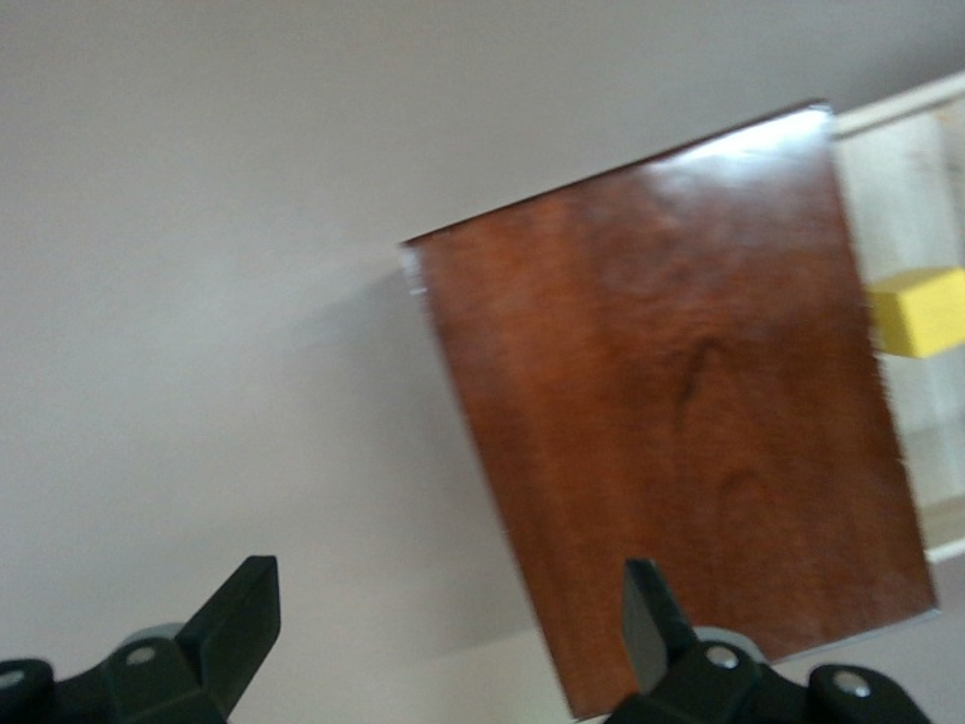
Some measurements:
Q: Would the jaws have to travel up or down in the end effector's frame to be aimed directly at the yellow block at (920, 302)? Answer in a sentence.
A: To aim directly at the yellow block at (920, 302), the end effector must shift, in its own frame, up.
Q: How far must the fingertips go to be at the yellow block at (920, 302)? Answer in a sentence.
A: The yellow block at (920, 302) sits 399 millimeters from the gripper's fingertips.
